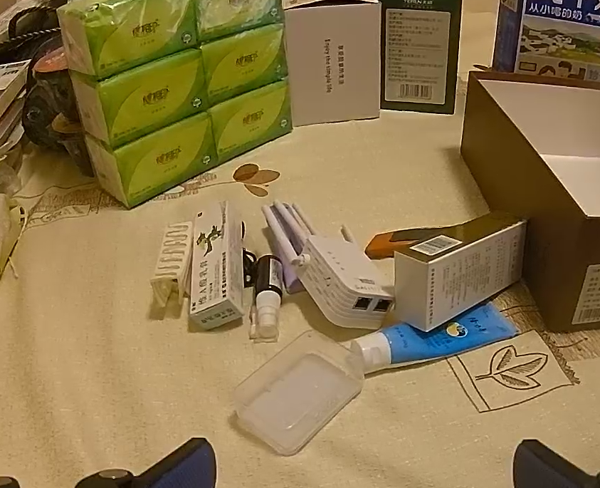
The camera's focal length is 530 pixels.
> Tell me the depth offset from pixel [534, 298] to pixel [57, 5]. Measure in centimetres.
62.7 centimetres
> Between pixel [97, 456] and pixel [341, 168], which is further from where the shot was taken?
pixel [341, 168]
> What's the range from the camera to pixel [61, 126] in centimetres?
66.4 centimetres
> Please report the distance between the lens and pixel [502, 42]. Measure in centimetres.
70.3 centimetres
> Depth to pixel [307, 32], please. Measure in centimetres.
69.0 centimetres
